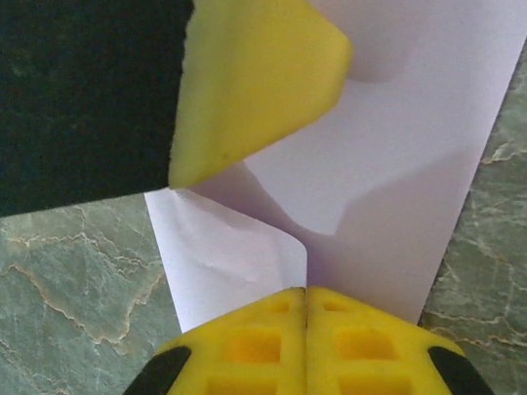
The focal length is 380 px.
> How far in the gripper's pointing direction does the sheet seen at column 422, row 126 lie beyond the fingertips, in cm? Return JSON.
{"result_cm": 1.3}
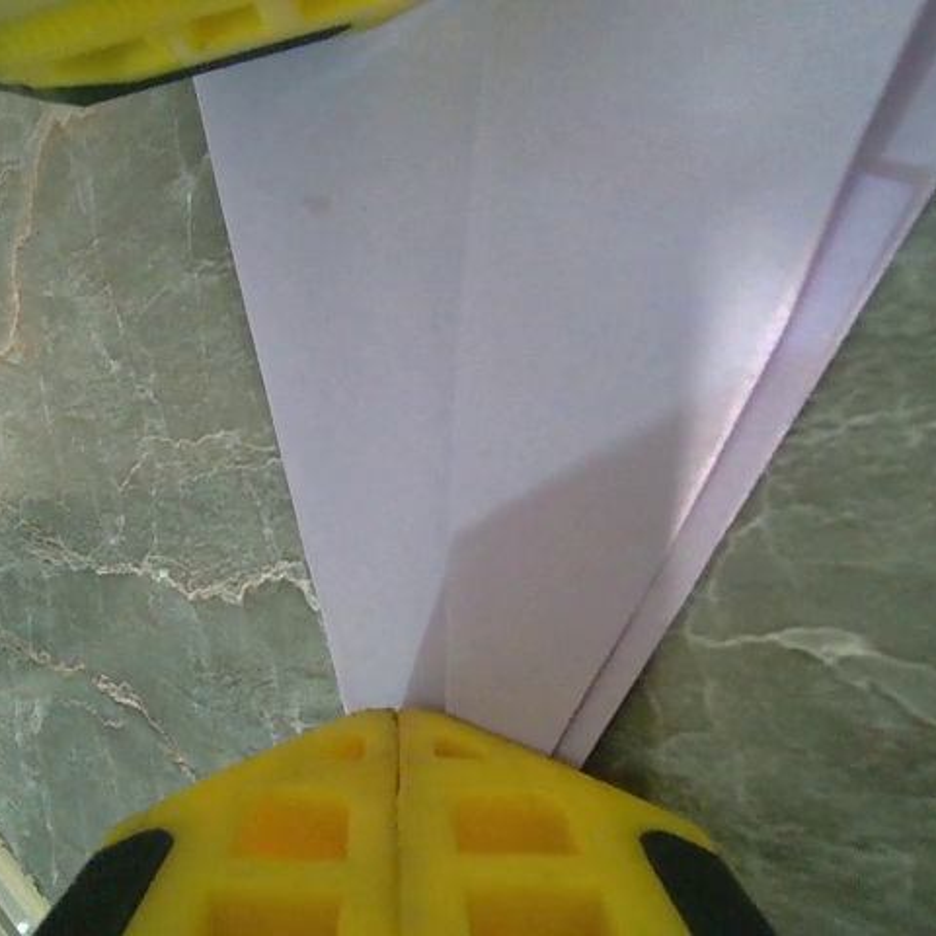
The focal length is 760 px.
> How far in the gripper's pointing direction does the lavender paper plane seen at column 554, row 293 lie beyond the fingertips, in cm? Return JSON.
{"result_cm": 0.7}
